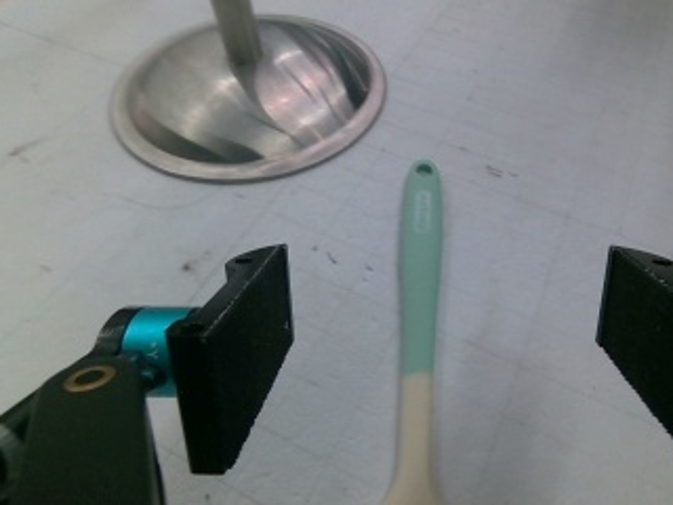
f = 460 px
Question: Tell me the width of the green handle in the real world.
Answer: 17 millimetres

